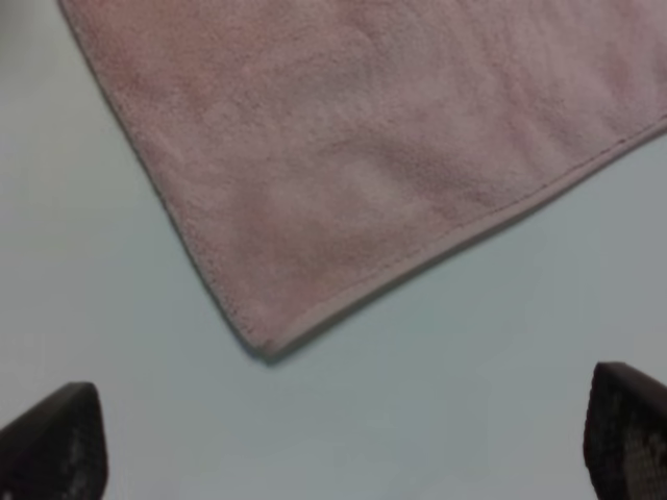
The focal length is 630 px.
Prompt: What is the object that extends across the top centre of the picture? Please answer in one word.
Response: Towel

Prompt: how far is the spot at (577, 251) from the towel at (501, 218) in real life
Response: 4.9 cm

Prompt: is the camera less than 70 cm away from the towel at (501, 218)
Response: yes

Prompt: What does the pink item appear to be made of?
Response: Soft, fuzzy fabric

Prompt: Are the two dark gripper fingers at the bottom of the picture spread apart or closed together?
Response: The two gripper fingers are spread apart.

